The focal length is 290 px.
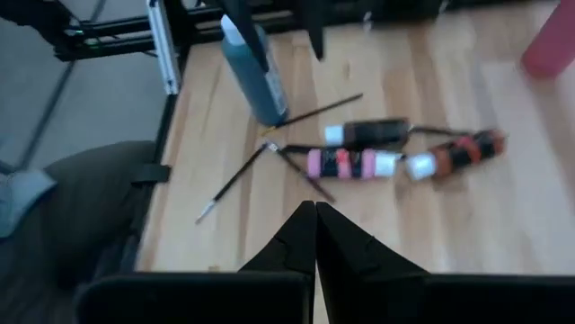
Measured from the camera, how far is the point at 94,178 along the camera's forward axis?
2.262 feet

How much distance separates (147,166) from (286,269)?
1.345 ft

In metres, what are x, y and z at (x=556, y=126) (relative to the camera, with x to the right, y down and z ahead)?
(0.317, -0.043, 0.341)

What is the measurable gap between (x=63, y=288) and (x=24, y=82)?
1927mm

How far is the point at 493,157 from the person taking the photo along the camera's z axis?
33.9 centimetres

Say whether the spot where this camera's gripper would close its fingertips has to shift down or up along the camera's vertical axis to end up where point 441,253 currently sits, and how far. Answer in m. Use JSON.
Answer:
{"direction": "down", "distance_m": 0.077}

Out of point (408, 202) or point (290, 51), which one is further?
point (290, 51)

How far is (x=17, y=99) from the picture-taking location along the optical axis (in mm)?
1848

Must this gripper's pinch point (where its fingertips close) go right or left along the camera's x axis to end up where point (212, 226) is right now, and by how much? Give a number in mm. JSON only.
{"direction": "left", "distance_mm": 105}

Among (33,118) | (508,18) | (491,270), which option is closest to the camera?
(491,270)

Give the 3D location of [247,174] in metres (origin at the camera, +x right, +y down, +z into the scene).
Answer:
(-0.053, 0.015, 0.392)

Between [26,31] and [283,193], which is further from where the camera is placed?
[26,31]

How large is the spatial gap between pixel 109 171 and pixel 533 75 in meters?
0.825

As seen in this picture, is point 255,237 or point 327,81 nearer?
point 255,237

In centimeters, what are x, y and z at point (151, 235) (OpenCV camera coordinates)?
(-17.8, 9.5, 38.1)

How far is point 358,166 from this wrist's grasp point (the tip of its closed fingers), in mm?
241

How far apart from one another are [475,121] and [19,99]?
246.7cm

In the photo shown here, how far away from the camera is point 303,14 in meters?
0.195

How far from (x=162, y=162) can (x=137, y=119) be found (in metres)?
1.336

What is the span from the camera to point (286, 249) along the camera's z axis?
0.068 m

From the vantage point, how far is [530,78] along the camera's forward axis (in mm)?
372

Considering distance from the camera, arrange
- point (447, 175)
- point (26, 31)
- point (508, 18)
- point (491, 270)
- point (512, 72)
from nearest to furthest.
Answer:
point (491, 270) < point (447, 175) < point (512, 72) < point (508, 18) < point (26, 31)

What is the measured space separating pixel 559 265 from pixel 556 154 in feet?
0.410

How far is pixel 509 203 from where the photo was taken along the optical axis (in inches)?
12.41

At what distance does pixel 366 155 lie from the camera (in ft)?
1.116

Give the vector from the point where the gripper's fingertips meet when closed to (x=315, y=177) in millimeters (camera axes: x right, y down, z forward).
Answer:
(26, 0, 261)

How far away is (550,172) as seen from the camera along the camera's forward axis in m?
0.321
